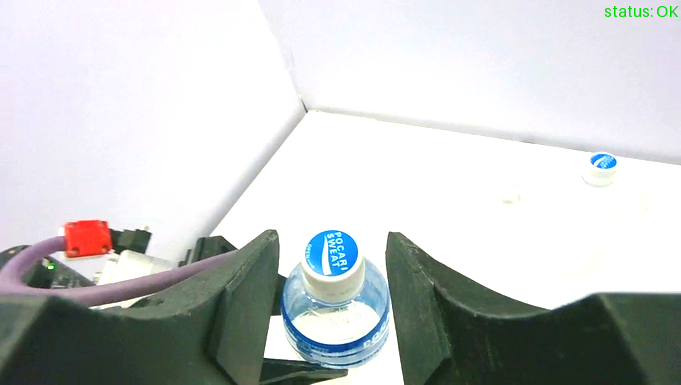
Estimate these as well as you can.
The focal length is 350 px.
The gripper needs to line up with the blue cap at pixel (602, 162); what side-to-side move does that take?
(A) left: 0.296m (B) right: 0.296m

(B)

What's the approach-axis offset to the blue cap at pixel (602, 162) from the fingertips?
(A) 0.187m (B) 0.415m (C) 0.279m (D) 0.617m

(A)

